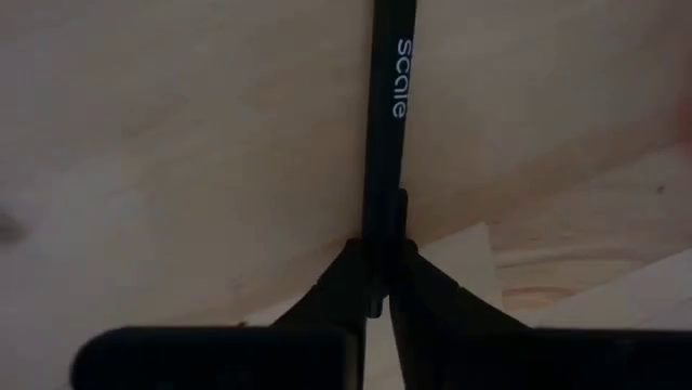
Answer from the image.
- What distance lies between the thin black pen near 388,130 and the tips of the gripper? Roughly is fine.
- approx. 0.04 meters
